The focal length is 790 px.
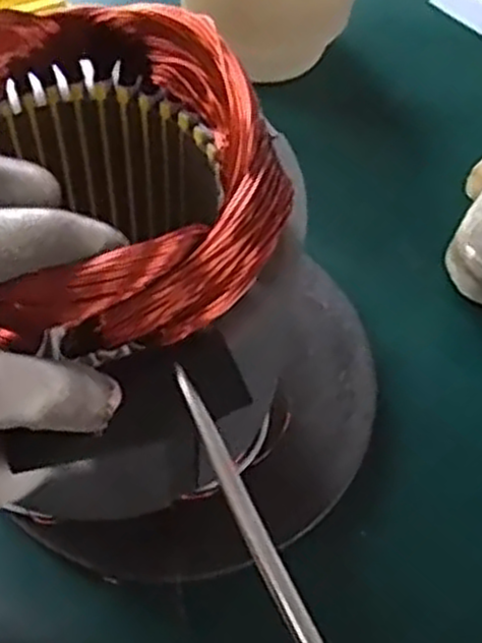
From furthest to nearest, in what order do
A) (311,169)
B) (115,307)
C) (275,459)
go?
(311,169) → (275,459) → (115,307)

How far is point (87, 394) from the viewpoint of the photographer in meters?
0.211

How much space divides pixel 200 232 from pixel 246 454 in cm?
15.8

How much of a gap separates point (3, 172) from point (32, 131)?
9.0cm

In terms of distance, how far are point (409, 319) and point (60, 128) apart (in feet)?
0.678

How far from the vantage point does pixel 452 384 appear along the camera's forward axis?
1.310 ft

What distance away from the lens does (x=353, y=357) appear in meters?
0.397

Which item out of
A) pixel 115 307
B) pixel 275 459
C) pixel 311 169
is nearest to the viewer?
pixel 115 307

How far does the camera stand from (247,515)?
212mm

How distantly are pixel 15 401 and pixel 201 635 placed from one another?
0.178 meters

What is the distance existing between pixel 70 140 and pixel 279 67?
22.4cm

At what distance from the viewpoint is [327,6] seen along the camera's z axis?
45.8cm

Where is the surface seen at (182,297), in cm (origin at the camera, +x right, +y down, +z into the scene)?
(-1.7, -0.7, 22.9)

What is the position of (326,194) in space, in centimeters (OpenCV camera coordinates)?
(4.7, -7.1, 46.0)

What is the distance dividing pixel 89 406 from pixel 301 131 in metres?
0.315

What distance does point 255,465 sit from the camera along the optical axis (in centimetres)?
36.1

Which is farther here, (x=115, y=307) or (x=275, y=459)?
(x=275, y=459)

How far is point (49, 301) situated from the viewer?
0.218 metres

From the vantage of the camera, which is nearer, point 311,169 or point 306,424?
point 306,424

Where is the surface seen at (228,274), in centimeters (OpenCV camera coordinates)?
(-0.4, -1.4, 23.5)

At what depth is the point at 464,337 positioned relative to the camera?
41.6cm

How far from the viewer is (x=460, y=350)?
0.411 meters
